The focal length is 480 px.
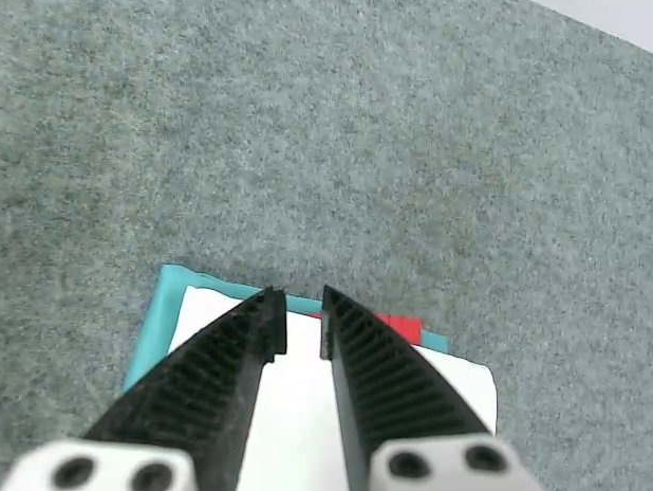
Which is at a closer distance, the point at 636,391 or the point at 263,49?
the point at 263,49

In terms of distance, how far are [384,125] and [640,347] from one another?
25.8 centimetres

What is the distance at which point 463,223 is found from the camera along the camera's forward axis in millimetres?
321

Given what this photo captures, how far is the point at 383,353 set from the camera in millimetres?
107

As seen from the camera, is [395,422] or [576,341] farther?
[576,341]

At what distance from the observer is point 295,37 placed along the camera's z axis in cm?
28.9

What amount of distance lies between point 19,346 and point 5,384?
0.018 metres

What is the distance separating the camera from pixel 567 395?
34.1 centimetres

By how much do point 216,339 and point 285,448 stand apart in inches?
5.66

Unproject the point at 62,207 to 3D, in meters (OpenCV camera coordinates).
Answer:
(-0.133, -0.019, 0.241)

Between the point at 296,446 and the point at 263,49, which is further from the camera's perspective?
the point at 263,49

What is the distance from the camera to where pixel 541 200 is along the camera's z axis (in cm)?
34.3

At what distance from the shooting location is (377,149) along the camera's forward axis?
30.3 centimetres

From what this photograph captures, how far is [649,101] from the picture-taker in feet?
1.265

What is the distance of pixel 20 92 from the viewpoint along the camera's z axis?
0.237m

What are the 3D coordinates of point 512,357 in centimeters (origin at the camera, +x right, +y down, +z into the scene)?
(12.5, 7.5, 32.7)

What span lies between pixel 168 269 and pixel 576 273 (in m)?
0.281
